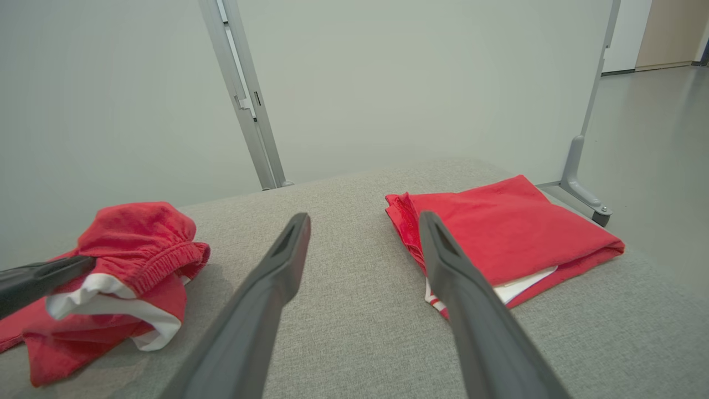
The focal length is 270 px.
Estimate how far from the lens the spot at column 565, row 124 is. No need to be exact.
About 0.79 metres.
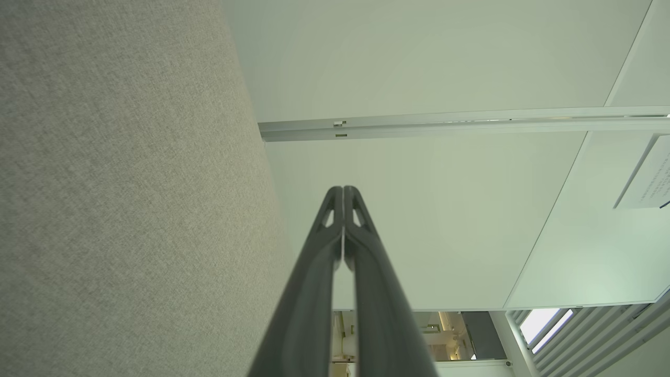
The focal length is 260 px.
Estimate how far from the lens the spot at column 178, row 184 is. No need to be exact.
About 0.21 metres.
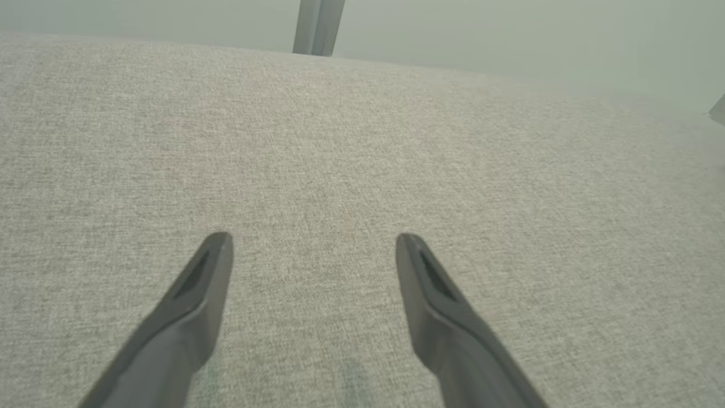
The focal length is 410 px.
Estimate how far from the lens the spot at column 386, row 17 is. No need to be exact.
About 0.66 metres.
